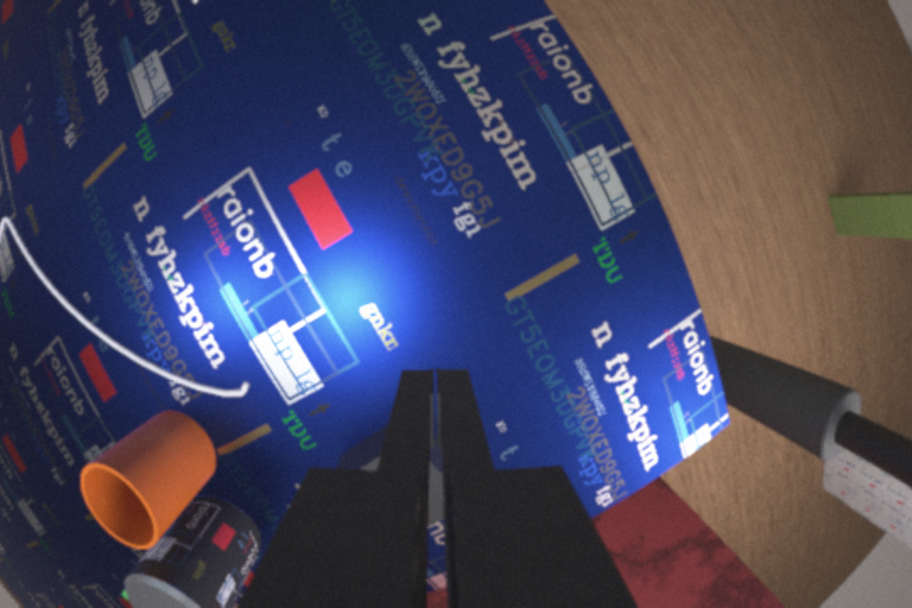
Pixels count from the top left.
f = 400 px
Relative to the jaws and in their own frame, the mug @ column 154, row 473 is 7 inches left, 3 inches down and 2 inches forward.
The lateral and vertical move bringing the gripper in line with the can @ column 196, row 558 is 6 inches left and 6 inches down.
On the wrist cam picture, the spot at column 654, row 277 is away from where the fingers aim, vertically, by 1 inch up.
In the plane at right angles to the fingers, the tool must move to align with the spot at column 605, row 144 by 5 inches right and 5 inches up.
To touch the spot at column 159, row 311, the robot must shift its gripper 8 inches left, 0 inches up and 5 inches forward.
